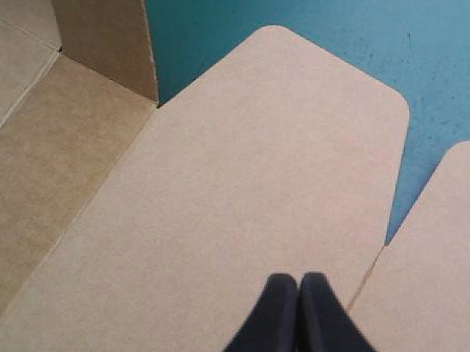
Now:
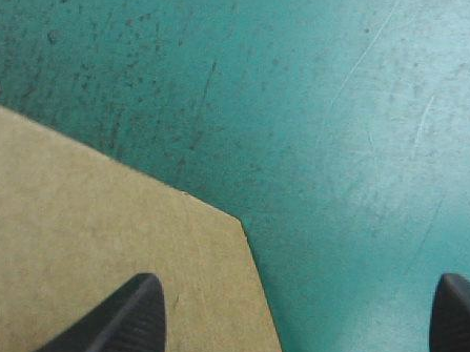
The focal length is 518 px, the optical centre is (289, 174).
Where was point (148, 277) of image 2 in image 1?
on the gripper
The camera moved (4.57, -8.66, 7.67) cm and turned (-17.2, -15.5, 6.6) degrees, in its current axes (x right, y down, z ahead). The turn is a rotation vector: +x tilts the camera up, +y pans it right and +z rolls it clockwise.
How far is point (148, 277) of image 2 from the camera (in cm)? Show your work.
Same point in image 1: it moves with the camera, so can't triangulate
Depth by eye ≈ 11.5 cm
